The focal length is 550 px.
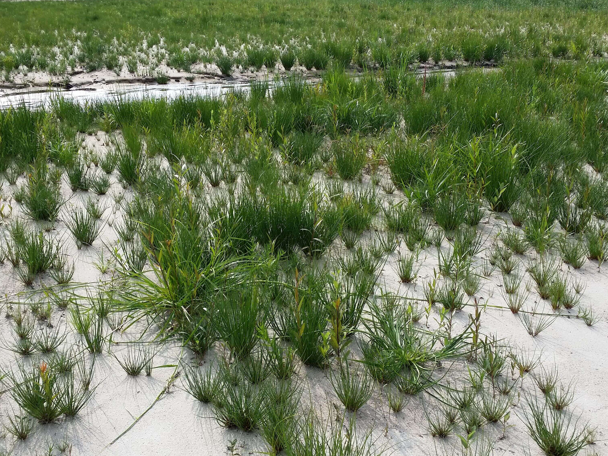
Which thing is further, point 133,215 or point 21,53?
point 21,53

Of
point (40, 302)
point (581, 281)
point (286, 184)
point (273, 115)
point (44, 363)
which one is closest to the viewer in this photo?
point (44, 363)

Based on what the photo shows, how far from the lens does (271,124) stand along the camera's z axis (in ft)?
18.7

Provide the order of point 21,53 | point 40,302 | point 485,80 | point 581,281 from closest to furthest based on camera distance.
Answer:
point 40,302 → point 581,281 → point 485,80 → point 21,53

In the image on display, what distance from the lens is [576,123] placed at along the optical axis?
6144 mm

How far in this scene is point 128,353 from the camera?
8.74 ft

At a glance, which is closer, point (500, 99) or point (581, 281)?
point (581, 281)

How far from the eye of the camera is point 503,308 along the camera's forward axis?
10.4 ft

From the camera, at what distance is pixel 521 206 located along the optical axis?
14.4ft

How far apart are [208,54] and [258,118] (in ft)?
19.3

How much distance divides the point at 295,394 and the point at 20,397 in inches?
46.4

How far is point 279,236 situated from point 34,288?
4.97ft

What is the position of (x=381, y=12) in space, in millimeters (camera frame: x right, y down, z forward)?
(2725, -7687, 20197)

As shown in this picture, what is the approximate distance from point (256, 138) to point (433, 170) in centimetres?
191

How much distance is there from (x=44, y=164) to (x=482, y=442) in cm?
398

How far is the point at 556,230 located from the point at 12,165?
452 centimetres

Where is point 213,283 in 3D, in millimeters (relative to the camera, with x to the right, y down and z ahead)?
(-481, 291, 2885)

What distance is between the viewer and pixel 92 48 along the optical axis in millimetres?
10940

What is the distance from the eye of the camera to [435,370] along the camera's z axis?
2.65 meters

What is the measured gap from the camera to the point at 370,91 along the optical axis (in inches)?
281

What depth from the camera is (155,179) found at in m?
4.32

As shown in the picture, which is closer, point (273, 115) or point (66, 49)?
point (273, 115)

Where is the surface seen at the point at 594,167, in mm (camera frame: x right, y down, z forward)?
(2694, -559, 5348)
